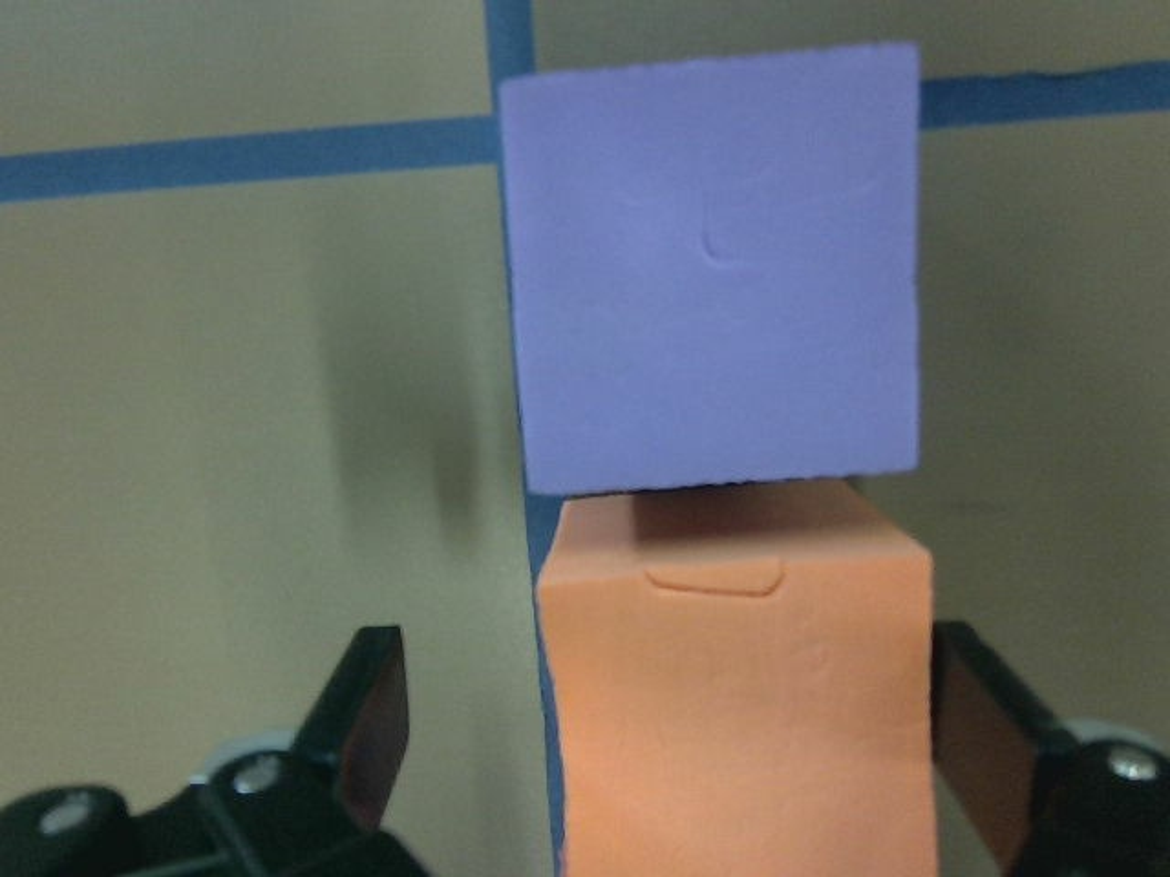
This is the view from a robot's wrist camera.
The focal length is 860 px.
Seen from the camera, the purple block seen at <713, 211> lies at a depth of 4.9 inches.
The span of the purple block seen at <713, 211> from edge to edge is 2.3 inches.
